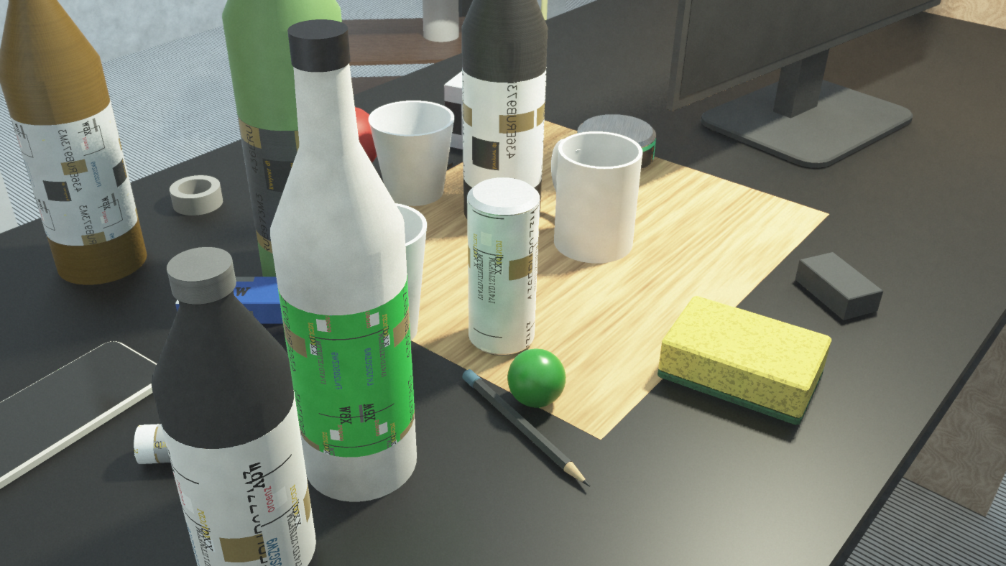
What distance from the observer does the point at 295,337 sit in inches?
21.42

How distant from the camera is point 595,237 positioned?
2.733 feet

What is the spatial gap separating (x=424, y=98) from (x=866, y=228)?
547 millimetres

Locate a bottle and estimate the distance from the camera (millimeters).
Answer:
[231,424], 457 millimeters

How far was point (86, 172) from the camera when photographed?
0.76m

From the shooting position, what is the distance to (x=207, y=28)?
3997 mm

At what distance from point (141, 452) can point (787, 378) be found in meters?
0.45

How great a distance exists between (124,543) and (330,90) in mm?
314

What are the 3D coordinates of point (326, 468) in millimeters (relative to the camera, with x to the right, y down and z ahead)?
(-113, 119, 595)

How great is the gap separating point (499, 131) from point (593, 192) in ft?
0.34

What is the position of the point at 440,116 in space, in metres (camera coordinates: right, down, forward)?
(-0.062, -0.168, 0.937)

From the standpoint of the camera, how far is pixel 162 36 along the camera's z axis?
12.609 ft

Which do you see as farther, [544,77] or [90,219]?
[544,77]

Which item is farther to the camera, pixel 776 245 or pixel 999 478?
pixel 999 478

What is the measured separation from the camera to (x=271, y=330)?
2.491 ft

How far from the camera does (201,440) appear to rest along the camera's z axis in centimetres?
46.0

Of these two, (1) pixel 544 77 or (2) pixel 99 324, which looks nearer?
(2) pixel 99 324

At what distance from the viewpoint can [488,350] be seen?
2.392 ft
